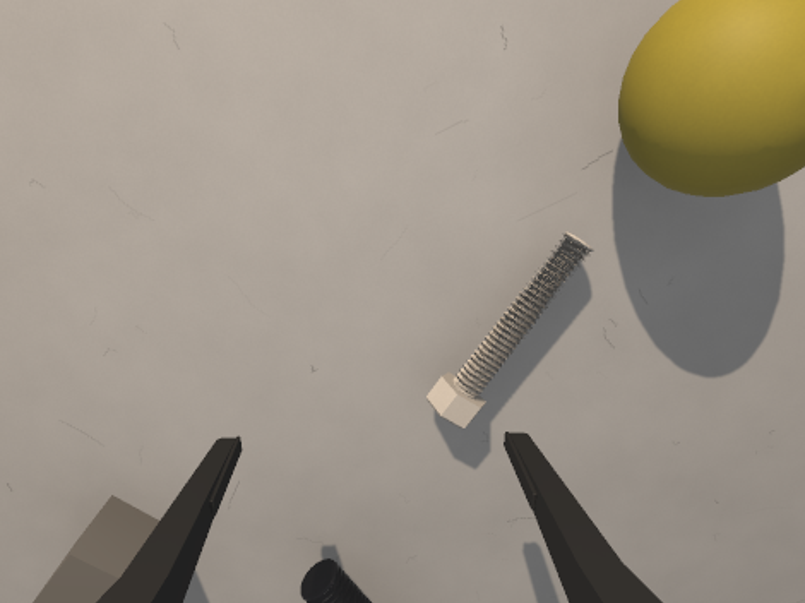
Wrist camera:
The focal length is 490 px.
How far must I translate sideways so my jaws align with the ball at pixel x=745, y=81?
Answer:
Roughly 8.7 centimetres right.
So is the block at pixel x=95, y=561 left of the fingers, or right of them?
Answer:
The block at pixel x=95, y=561? left.
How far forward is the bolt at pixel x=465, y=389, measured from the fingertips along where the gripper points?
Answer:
3.7 centimetres more.
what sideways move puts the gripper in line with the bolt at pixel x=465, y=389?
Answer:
It comes to 3.5 centimetres right.
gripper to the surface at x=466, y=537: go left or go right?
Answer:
Right.
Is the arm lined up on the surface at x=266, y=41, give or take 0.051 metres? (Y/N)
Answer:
N
